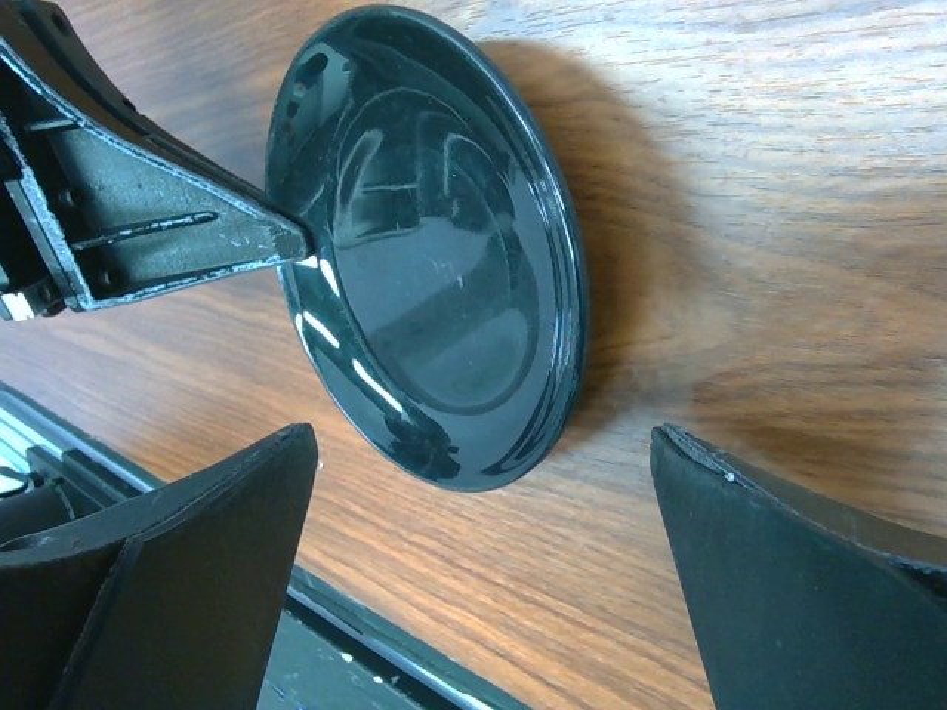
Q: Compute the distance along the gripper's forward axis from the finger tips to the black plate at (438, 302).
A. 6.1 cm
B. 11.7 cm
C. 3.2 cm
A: A. 6.1 cm
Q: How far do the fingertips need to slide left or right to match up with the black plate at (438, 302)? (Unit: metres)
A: 0.014 m to the left
